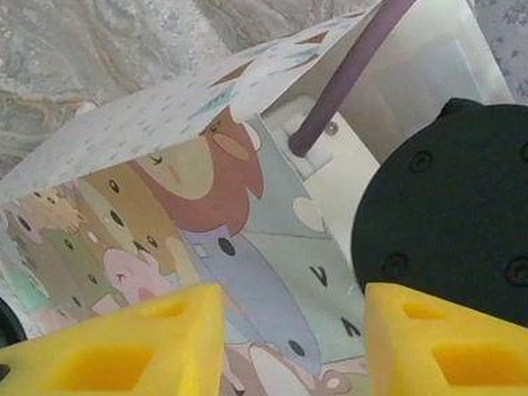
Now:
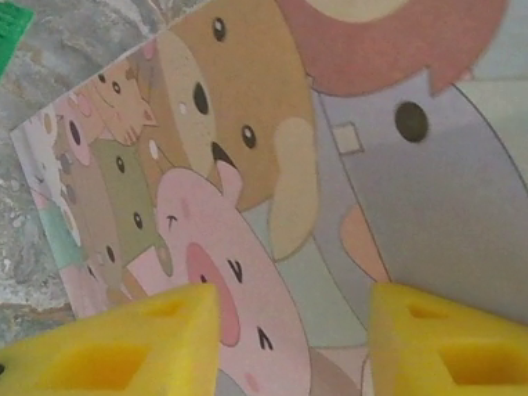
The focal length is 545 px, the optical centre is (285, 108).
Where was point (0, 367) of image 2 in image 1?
on the gripper
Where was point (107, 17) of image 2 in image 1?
out of view
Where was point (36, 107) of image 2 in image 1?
out of view
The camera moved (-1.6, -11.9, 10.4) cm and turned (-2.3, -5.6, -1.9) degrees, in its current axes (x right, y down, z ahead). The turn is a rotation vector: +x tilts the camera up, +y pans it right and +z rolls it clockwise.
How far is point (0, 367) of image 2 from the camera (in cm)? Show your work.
Same point in image 1: it moves with the camera, so can't triangulate
Estimated depth ≈ 6.3 cm
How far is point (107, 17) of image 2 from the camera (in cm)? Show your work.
Same point in image 1: out of view, so can't triangulate
Estimated depth ≈ 29.3 cm
